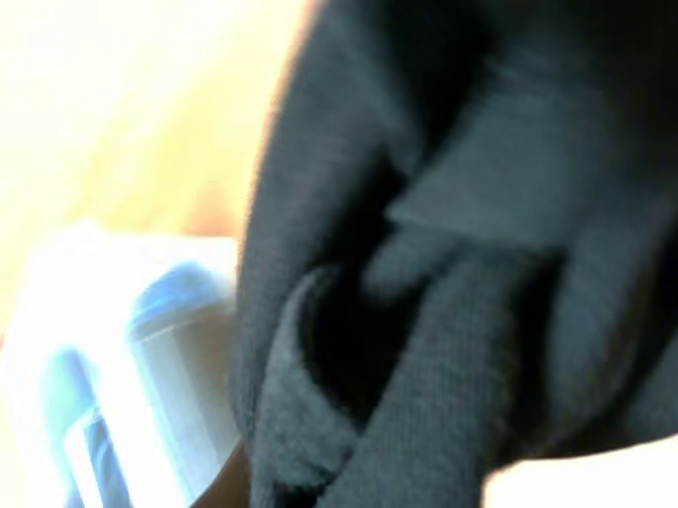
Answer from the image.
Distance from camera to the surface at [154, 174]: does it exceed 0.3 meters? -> yep
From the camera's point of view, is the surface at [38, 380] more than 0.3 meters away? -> yep
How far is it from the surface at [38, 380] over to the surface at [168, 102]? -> 0.319 meters
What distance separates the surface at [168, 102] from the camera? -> 0.468 meters
